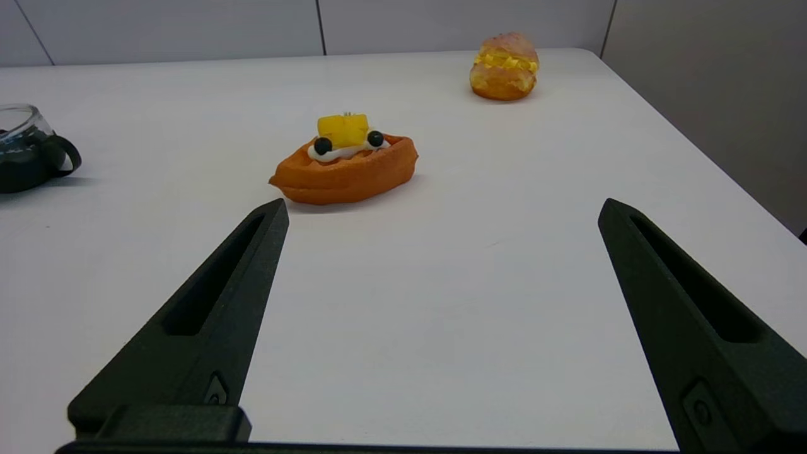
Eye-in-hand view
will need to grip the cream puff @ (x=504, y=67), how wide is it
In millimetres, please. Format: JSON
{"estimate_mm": 75}
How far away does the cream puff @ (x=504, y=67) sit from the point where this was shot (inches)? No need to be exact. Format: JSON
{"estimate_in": 18}
